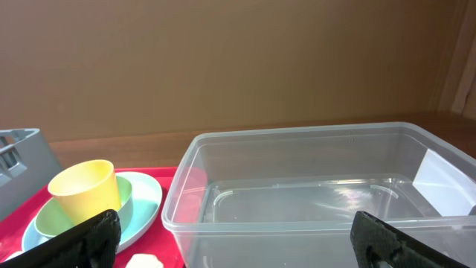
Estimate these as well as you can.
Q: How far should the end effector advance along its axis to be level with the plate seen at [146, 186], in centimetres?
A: 25.2
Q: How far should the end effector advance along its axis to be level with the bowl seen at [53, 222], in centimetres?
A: 15.7
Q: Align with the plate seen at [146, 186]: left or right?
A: left
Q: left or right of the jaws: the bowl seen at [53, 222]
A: left
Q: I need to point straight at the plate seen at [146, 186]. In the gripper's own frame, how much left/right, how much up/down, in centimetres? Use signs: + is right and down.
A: (-15.0, 17.4)
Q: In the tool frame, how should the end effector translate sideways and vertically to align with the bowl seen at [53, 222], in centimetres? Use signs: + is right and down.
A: (-23.3, 15.9)
